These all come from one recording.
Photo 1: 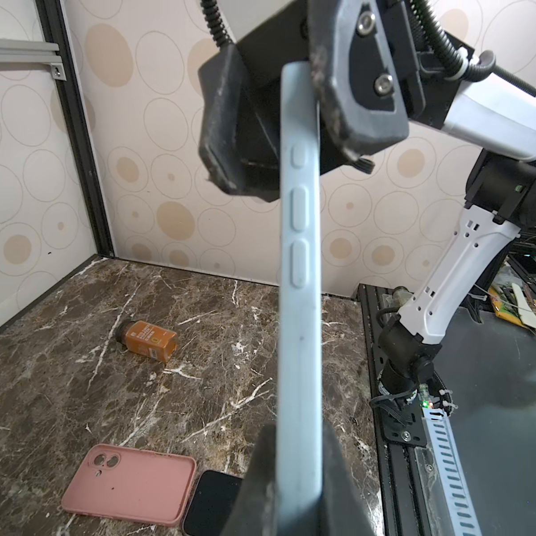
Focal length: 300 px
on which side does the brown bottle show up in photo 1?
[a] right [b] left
b
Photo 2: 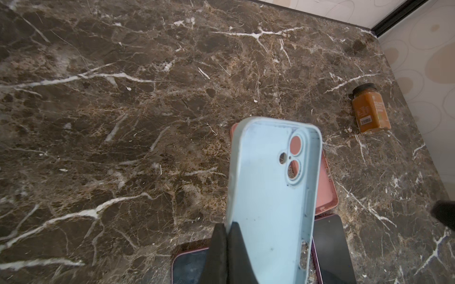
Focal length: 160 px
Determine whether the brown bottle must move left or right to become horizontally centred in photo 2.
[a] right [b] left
b
